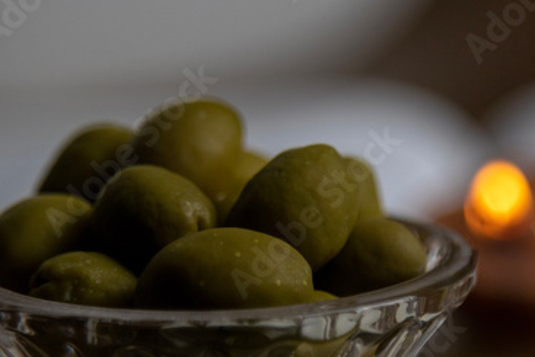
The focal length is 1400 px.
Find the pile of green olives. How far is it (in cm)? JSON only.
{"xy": [196, 220], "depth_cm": 21.8}
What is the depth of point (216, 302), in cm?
20.2
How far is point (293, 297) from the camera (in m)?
0.20
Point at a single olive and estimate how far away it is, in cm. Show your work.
Pixel: (225, 273)
Edge pixels: (140, 276), (309, 268)
Size in the image = √((309 − 140)² + (276 − 268)²) = 169 px
Real size ≈ 2.4 cm
Depth = focal length × real size / size in the image = 1400 × 2.4 / 169 = 19.9 cm
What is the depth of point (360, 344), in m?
0.21
